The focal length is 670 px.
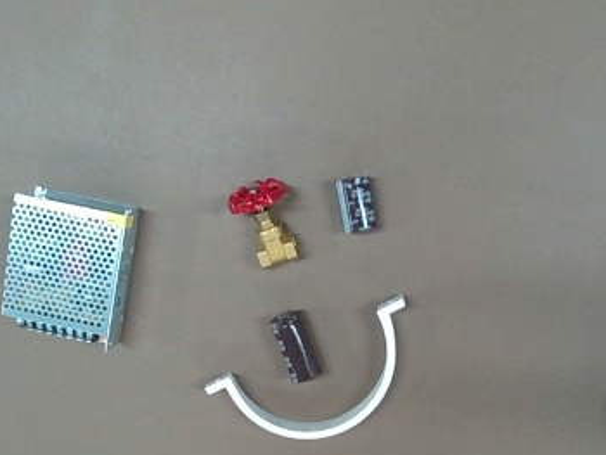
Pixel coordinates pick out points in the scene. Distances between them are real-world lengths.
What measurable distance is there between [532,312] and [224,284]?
0.937 feet

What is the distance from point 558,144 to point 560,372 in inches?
8.24

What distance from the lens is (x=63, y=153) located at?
2.060 feet

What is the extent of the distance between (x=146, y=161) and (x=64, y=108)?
86 millimetres

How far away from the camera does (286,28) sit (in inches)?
23.88

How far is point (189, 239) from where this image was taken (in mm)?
624

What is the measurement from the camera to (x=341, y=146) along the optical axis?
23.96 inches

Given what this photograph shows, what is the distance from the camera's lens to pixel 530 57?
592 mm

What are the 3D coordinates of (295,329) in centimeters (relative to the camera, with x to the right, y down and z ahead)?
(-0.7, 9.2, 59.8)

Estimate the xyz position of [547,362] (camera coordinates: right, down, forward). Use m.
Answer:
(0.229, 0.126, 0.606)

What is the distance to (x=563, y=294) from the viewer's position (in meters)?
0.602

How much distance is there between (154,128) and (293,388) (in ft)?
0.881

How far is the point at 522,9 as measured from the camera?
1.939 ft

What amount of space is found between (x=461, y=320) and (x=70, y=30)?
1.426 feet

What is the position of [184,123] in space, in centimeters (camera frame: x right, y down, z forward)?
(-10.5, -9.1, 61.8)

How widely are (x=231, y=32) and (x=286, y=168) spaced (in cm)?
12.6

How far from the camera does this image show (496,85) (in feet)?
1.954

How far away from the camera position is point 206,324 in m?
0.627
